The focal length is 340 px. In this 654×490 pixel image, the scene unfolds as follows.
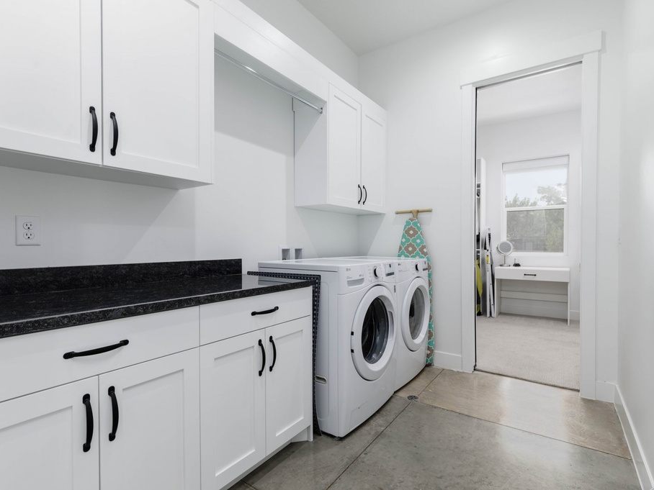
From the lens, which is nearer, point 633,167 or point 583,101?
point 633,167

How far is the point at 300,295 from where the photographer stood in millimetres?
1730

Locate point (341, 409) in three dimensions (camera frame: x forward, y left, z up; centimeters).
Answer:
(183, -8, -87)

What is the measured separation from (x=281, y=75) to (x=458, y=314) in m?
2.22

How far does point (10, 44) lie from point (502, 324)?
15.8 feet

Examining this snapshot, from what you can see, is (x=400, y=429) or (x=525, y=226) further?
(x=525, y=226)

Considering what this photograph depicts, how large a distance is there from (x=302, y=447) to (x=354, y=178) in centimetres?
186

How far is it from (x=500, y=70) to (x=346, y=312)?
223 cm

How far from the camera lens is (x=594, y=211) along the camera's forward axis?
2.28 metres

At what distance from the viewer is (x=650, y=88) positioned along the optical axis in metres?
1.46

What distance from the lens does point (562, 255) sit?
464 cm

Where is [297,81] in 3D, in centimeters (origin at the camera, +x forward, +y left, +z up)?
(212, 18, 100)

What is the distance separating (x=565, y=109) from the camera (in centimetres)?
443

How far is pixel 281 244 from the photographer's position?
2.51 meters

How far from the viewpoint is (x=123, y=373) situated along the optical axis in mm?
1050

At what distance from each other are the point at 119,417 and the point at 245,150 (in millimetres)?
1642

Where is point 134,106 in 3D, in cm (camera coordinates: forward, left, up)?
(134, 74, 53)

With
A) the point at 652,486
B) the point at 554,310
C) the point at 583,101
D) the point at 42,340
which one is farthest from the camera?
the point at 554,310

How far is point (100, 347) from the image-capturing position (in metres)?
1.00

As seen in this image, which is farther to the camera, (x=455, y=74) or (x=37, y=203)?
(x=455, y=74)

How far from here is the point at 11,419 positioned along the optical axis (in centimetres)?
85

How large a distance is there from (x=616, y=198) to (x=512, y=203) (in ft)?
9.83

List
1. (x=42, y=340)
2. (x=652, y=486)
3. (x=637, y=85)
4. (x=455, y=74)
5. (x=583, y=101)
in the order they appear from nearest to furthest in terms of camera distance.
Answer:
1. (x=42, y=340)
2. (x=652, y=486)
3. (x=637, y=85)
4. (x=583, y=101)
5. (x=455, y=74)
